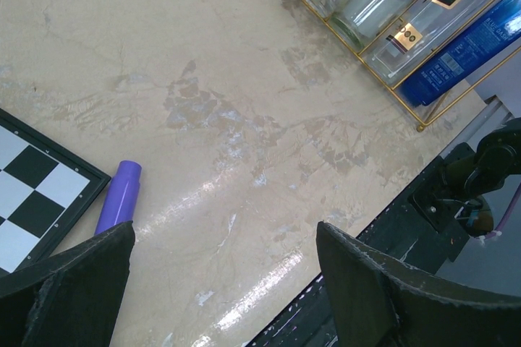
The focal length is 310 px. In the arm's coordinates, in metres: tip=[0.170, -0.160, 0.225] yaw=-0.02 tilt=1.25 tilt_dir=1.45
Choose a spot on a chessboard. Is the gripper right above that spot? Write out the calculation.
Chessboard: pixel (16, 188)
Going straight down, the gripper lands at: (173, 270)
Gap right in the picture ~ -0.159 m
Gap up in the picture ~ 0.069 m
Picture right, in the arm's axes = (cos(yaw), sin(yaw)) = (cos(-0.02), sin(-0.02)) = (1.000, -0.020)
Picture up, in the arm's axes = (-sin(yaw), cos(yaw)) = (0.020, 1.000)
Move = gap right * picture right + gap up * picture up = -0.159 * (1.000, -0.020) + 0.069 * (0.020, 1.000) = (-0.158, 0.072) m
Target = tip + move = (0.170, -0.160) + (-0.158, 0.072) = (0.012, -0.088) m
Length of the move = sqrt((-0.158)**2 + 0.072**2) = 0.174 m
Lined up (within 0.02 m)? 0.174 >= 0.02, so no
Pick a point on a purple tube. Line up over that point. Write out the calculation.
Purple tube: pixel (120, 200)
Going straight down, the gripper lands at: (173, 270)
Gap right in the picture ~ -0.062 m
Gap up in the picture ~ 0.064 m
Picture right, in the arm's axes = (cos(yaw), sin(yaw)) = (cos(-0.02), sin(-0.02)) = (1.000, -0.020)
Picture up, in the arm's axes = (-sin(yaw), cos(yaw)) = (0.020, 1.000)
Move = gap right * picture right + gap up * picture up = -0.062 * (1.000, -0.020) + 0.064 * (0.020, 1.000) = (-0.061, 0.065) m
Target = tip + move = (0.170, -0.160) + (-0.061, 0.065) = (0.109, -0.095) m
Length of the move = sqrt((-0.061)**2 + 0.065**2) = 0.089 m
Lined up already (within 0.02 m)? 0.089 >= 0.02, so no
